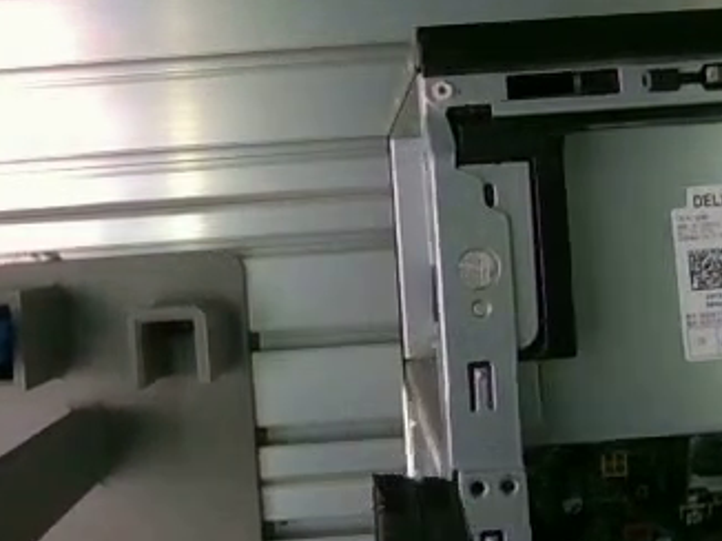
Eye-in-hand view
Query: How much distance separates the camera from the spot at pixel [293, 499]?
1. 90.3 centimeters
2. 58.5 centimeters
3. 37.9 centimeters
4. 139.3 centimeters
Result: 3
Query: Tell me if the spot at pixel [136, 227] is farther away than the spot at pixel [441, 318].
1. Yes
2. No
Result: 1
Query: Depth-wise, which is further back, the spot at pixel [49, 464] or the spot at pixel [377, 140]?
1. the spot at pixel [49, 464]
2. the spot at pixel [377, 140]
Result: 2
